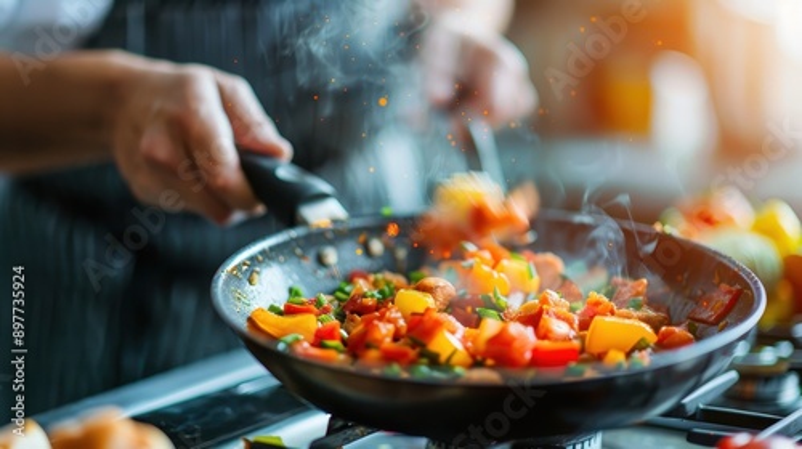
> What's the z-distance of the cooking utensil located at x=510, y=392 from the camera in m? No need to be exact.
It's roughly 0.72 m from the lens.
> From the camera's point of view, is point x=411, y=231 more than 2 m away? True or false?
False.
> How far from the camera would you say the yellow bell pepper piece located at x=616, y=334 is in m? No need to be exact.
Approximately 0.80 m.
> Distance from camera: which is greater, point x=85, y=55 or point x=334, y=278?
Point x=85, y=55.
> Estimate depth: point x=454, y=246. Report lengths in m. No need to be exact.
1.00 m.
